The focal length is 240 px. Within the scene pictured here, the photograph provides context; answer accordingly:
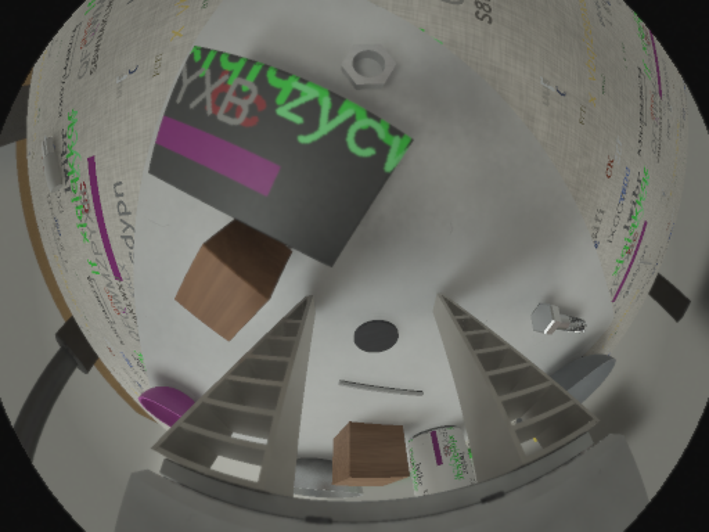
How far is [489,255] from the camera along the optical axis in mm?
103

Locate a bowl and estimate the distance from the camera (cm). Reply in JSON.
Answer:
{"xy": [168, 401], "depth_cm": 14.2}

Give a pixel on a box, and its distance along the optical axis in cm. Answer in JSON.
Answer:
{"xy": [274, 151], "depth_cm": 5.3}

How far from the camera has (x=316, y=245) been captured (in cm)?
6.6

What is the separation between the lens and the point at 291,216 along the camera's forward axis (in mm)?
62

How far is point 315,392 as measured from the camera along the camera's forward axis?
15.5cm

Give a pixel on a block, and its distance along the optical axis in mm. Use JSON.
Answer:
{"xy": [233, 277], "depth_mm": 65}

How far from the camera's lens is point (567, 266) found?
0.107 meters

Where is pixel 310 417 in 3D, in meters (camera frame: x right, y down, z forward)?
(-0.039, 0.136, 0.178)

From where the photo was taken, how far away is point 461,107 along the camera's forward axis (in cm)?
7.1

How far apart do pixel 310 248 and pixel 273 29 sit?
89 millimetres

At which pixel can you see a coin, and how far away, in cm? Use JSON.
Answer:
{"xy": [375, 335], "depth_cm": 12.3}

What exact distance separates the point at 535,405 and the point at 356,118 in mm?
109

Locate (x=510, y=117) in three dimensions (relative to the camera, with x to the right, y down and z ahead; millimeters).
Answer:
(66, -63, 71)

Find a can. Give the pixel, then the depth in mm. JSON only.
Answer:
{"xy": [439, 460], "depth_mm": 164}

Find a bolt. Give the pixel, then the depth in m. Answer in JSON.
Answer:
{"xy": [551, 319], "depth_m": 0.105}

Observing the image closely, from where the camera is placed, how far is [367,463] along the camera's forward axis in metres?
0.148

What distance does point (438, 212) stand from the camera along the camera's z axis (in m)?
0.093
